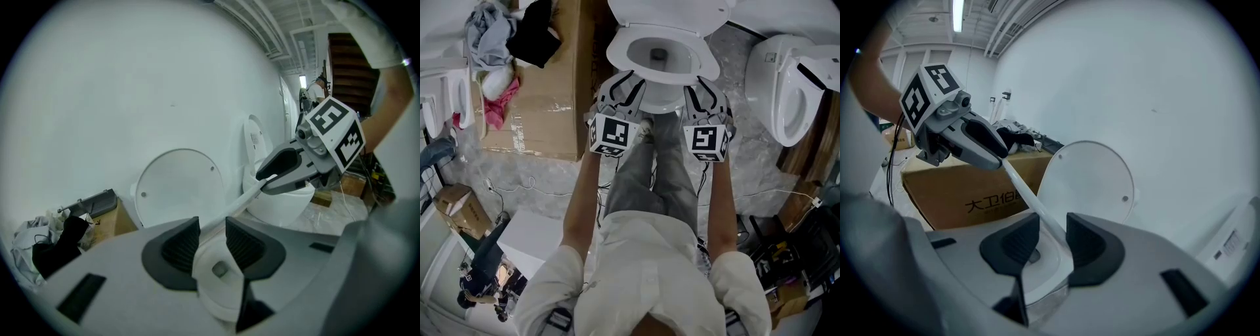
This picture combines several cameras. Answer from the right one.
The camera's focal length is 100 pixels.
### Estimate depth: pixel (1113, 197). [cm]
~26.3 centimeters

### How far back from the lens is pixel (1037, 165)? [cm]
~53.6 centimeters

### Using depth, how far is pixel (1093, 186) from pixel (1113, 197)? [cm]
~7.1 centimeters

### Depth estimate for pixel (1093, 186), please. [cm]
~30.6 centimeters

### how far is it pixel (1013, 162) to pixel (1007, 83)
[cm]
~182.8 centimeters

### What is the distance between pixel (1083, 190) and pixel (1037, 165), measured point to point? [cm]
~29.5 centimeters

### Is pixel (1083, 190) more distant from the camera than 15 centimeters? Yes or no?
yes

### Of pixel (1013, 162) and pixel (1007, 83), which has the smaller depth?
pixel (1013, 162)

